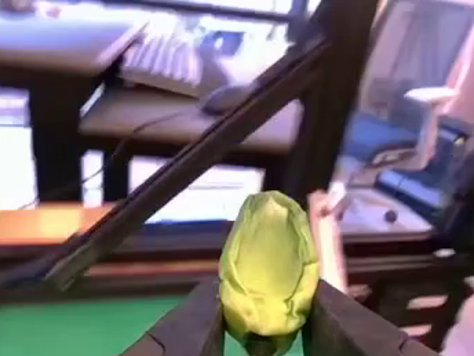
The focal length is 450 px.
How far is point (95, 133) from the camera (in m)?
0.63
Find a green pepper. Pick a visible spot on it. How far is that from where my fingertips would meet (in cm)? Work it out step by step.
Where the fingertips would meet: at (266, 298), depth ≈ 11.0 cm
Green pepper: at (269, 264), depth ≈ 9.9 cm
Ahead = object depth − fingertip depth = 9.9 − 11.0 = -1.1 cm
Right of the fingertips ≈ 0.0 cm
Down from the fingertips ≈ -0.9 cm
Distance = √(ahead² + right² + down²) = √((-1.1)² + 0.0² + (-0.9)²) = 1.4 cm
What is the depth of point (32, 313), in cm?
37.6
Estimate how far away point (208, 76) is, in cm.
84.1
